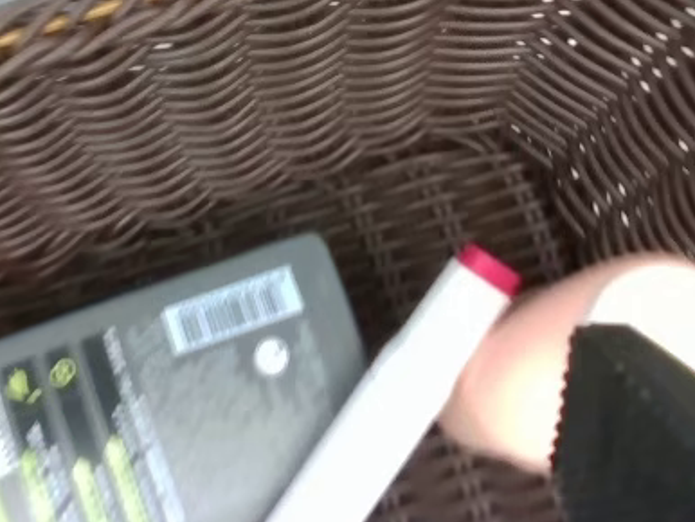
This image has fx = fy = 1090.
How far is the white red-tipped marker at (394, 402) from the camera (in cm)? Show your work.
Real span ≈ 1.7 cm
Endpoints: (362, 380), (429, 425)
Apparent span = √((429 - 362)² + (425 - 380)²) = 81 px
Distance from the camera = focal length × real span / apparent span = 1090 × 1.7 / 81 = 22.9 cm
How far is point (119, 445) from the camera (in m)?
0.254
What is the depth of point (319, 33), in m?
0.249
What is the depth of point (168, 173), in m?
0.281
